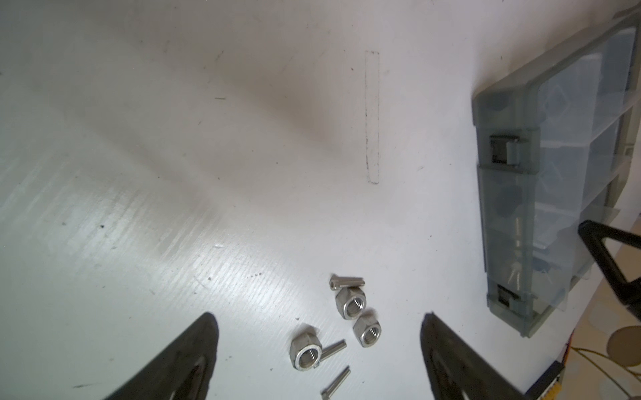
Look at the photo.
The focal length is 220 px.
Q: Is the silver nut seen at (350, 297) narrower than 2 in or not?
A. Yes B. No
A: A
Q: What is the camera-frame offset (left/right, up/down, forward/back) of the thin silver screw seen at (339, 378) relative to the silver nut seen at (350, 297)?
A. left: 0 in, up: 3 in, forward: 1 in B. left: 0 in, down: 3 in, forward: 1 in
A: B
